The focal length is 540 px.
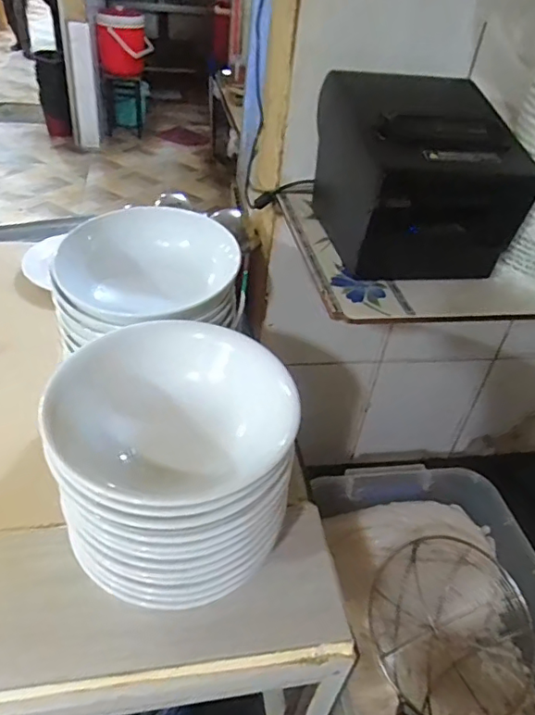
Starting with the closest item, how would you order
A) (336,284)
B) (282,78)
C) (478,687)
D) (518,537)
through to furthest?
(336,284), (282,78), (478,687), (518,537)

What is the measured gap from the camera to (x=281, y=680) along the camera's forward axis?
504 millimetres

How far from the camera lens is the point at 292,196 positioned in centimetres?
63.5

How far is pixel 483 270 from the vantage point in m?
0.527

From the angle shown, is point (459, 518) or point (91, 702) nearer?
point (91, 702)

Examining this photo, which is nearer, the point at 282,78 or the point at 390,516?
the point at 282,78

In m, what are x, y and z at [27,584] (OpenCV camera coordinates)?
(-0.231, 0.218, 0.522)

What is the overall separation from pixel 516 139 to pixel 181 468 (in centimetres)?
41.8

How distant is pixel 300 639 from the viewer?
515 millimetres

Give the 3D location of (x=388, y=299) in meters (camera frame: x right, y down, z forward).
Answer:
(0.107, -0.051, 0.482)

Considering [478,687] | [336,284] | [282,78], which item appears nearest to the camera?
[336,284]

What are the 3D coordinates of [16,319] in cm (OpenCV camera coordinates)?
(-36.9, -5.5, 79.2)

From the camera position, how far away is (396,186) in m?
0.428

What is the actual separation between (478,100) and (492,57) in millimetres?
131

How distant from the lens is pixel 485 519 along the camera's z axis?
79.8cm

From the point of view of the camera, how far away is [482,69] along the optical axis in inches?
25.29

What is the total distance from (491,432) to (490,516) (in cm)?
29.8

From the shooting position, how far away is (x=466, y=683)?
68.6 centimetres

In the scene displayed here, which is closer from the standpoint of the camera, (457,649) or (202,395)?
(202,395)

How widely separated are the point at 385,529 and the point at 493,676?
21.2 centimetres

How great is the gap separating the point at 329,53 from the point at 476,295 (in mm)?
292

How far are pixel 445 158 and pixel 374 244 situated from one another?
8.8 cm

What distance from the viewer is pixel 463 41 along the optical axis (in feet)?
1.843
